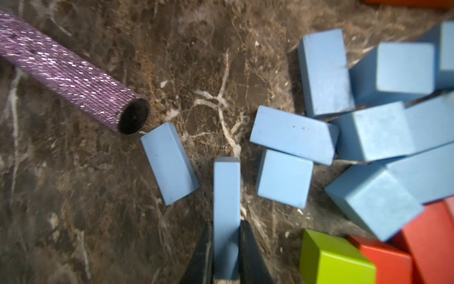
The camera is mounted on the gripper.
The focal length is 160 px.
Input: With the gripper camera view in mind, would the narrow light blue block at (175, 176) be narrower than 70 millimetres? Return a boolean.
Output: True
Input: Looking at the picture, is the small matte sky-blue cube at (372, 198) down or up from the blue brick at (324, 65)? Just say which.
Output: down
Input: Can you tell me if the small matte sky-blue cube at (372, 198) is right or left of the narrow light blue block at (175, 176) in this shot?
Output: right
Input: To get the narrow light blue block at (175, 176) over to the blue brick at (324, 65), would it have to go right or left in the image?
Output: right
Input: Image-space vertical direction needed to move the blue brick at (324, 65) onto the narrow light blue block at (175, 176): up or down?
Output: down
